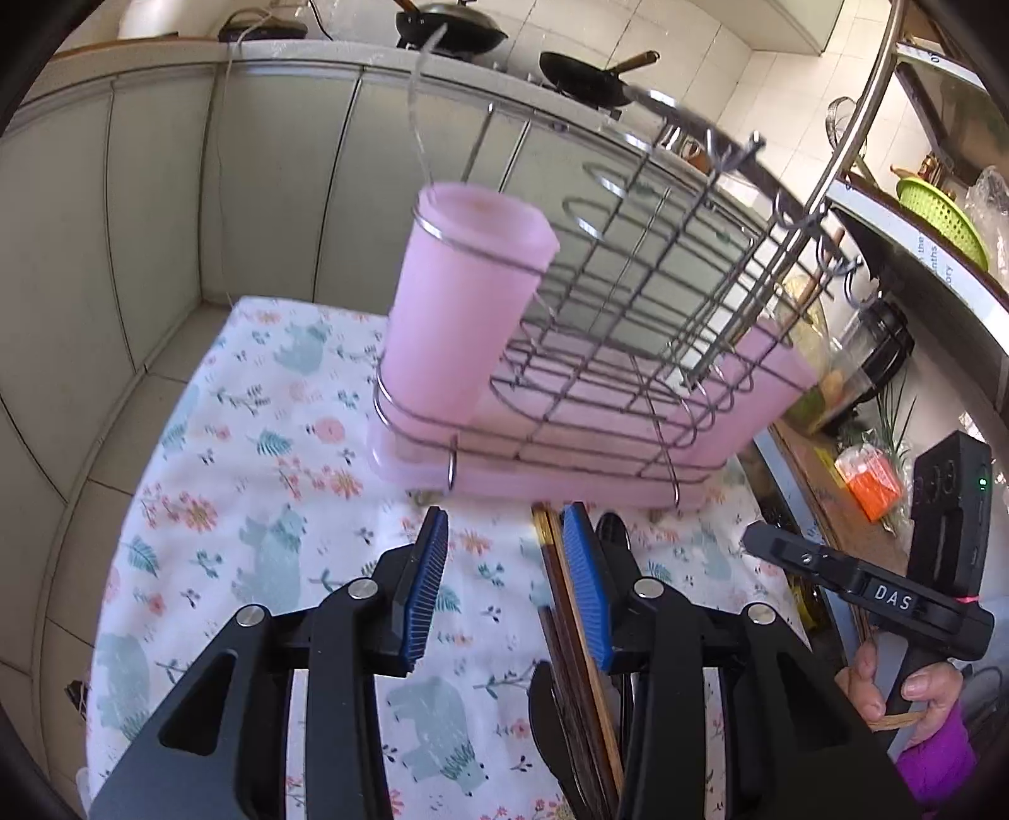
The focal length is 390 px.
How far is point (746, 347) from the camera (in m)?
0.215
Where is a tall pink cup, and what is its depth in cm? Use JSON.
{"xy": [460, 303], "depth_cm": 14.5}
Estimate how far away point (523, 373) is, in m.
0.263
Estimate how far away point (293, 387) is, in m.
0.241
